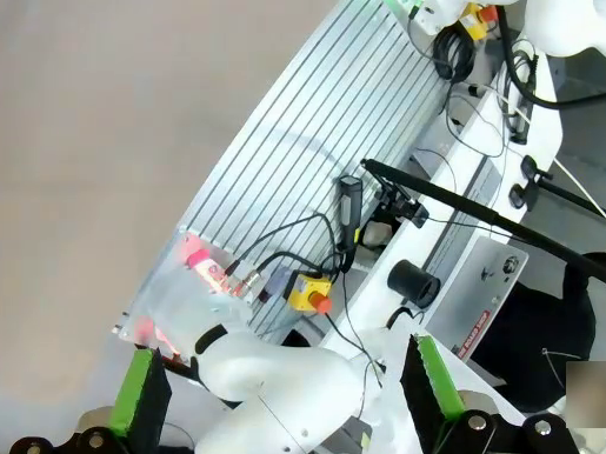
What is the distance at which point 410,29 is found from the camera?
2.448 ft

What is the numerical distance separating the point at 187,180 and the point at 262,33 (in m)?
0.203

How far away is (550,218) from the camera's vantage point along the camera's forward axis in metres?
2.518

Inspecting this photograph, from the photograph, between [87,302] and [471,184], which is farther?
[471,184]

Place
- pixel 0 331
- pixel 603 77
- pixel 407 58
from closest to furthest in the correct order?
pixel 0 331
pixel 407 58
pixel 603 77

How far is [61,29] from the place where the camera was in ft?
1.179

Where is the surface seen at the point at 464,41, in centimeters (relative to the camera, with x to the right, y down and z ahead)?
(34.0, -39.1, 79.9)

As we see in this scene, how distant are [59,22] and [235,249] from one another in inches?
19.53

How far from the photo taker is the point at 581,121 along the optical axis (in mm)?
2540

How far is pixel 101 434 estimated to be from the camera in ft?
0.292

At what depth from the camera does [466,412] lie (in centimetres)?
9.7

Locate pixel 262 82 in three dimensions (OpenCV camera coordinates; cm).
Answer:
(-4.9, -18.0, 51.0)

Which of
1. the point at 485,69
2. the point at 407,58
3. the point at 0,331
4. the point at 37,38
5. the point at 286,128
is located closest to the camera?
the point at 37,38

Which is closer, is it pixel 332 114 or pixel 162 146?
pixel 162 146

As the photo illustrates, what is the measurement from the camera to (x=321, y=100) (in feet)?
2.389

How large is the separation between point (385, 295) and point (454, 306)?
0.260 meters

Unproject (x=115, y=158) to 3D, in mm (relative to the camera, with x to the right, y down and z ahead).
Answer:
(-211, -80, 449)

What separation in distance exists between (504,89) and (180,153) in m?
0.757

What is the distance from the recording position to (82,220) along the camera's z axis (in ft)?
1.488

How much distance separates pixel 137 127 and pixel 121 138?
21 mm

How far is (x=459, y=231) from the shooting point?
0.927 meters

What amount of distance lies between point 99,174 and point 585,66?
3.184 m

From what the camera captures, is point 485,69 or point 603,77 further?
point 603,77
